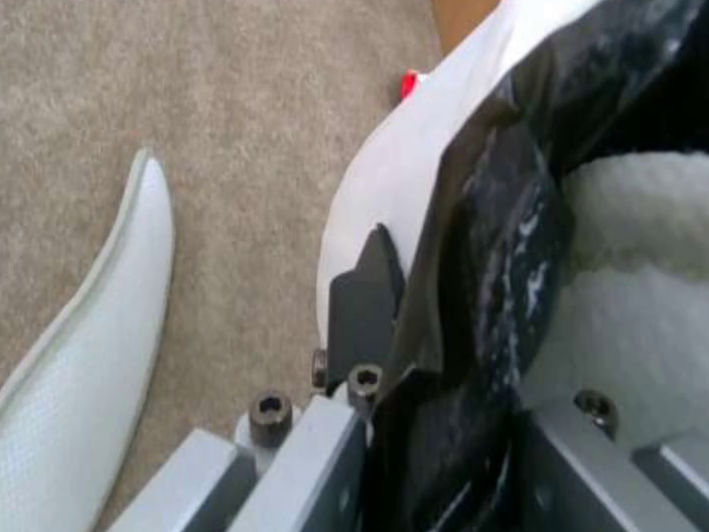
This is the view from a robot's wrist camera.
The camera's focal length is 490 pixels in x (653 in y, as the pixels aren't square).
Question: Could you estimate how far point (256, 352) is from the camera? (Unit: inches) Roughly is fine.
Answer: 17 in

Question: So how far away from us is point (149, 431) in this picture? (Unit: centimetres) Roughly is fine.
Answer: 36 cm

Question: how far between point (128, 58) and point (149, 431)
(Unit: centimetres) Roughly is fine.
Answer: 28 cm

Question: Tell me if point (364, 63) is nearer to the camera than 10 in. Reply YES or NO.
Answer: NO

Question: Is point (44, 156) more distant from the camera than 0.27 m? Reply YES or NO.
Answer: YES

